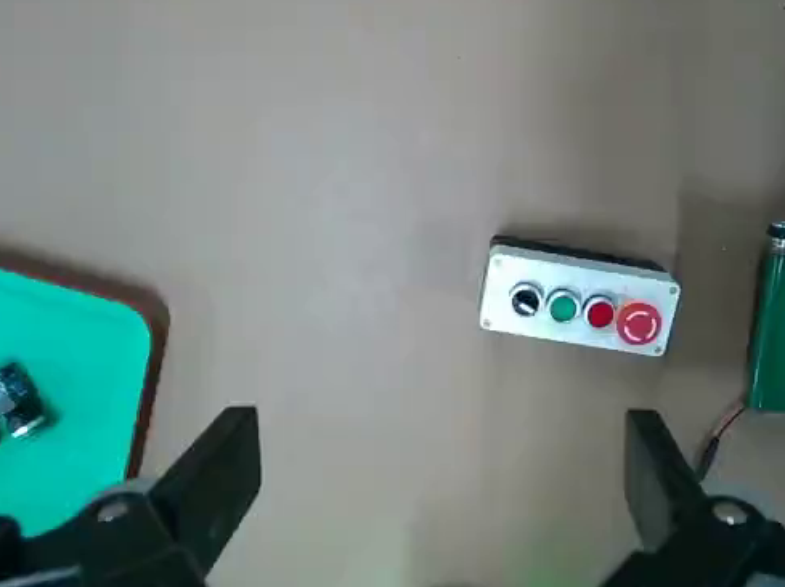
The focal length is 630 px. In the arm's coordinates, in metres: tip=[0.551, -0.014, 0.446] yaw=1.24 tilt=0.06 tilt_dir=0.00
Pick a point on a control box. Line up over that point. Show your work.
Control box: at (546, 292)
Going straight down, the gripper lands at: (468, 183)
Error right in the image ≈ 0.069 m
Error up in the image ≈ -0.090 m
Image right, in the arm's axes = (cos(yaw), sin(yaw)) = (cos(1.24), sin(1.24)) = (0.325, 0.946)
Image up, in the arm's axes = (-sin(yaw), cos(yaw)) = (-0.946, 0.325)
Move = error right · image right + error up · image up = 0.069 · (0.325, 0.946) + (-0.090) · (-0.946, 0.325) = (0.108, 0.036) m
New position = tip + move = (0.551, -0.014) + (0.108, 0.036) = (0.659, 0.022) m
Length of the move = √(0.108² + 0.036²) = 0.114 m
Lined up before moving (within 0.02 m)? 0.114 ≥ 0.02, so no
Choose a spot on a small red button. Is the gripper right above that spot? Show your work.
Small red button: at (639, 324)
Going straight down, the gripper lands at: (468, 183)
Error right in the image ≈ 0.150 m
Error up in the image ≈ -0.116 m
Image right, in the arm's axes = (cos(yaw), sin(yaw)) = (cos(1.24), sin(1.24)) = (0.325, 0.946)
Image up, in the arm's axes = (-sin(yaw), cos(yaw)) = (-0.946, 0.325)
Move = error right · image right + error up · image up = 0.150 · (0.325, 0.946) + (-0.116) · (-0.946, 0.325) = (0.158, 0.104) m
New position = tip + move = (0.551, -0.014) + (0.158, 0.104) = (0.709, 0.090) m
Length of the move = √(0.158² + 0.104²) = 0.189 m
Lined up (within 0.02 m)? 0.189 ≥ 0.02, so no
